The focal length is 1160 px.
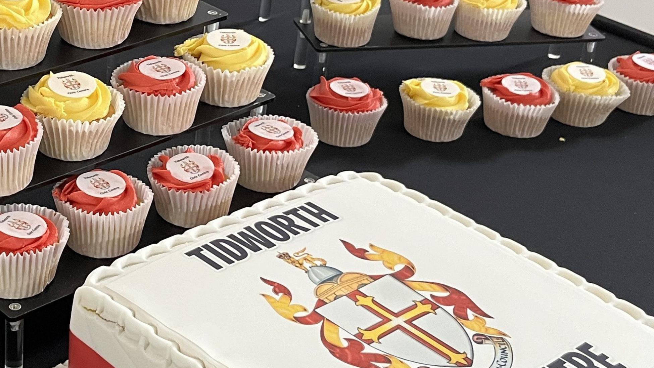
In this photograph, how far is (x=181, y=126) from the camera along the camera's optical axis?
1222 mm

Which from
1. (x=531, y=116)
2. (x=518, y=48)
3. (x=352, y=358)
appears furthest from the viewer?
(x=518, y=48)

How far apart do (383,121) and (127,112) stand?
50cm

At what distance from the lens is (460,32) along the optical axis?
169 centimetres

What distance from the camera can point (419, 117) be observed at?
155 cm

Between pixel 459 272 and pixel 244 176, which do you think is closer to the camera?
pixel 459 272

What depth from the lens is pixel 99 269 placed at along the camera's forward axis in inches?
40.0

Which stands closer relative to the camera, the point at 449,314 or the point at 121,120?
the point at 449,314

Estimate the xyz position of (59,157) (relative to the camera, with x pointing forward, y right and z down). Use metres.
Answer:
(1.14, -0.27, -0.03)

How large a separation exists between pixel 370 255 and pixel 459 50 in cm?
83

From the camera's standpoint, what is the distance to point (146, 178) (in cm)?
138

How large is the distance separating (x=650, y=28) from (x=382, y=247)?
6.72 feet

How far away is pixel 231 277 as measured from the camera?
3.31 feet

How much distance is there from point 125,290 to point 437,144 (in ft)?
2.25

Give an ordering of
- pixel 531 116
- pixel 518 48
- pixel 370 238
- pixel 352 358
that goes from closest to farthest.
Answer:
pixel 352 358 → pixel 370 238 → pixel 531 116 → pixel 518 48

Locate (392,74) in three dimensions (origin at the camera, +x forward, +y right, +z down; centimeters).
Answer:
(172, 10, -16)

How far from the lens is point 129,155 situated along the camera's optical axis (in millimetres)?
1277

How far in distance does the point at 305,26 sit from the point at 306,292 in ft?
2.38

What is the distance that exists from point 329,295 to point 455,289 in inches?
4.6

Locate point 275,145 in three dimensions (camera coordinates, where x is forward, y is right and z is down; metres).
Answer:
(1.27, -0.06, -0.04)

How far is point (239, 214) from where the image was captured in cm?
112

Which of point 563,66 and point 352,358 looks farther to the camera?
point 563,66

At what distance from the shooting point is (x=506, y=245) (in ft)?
3.73
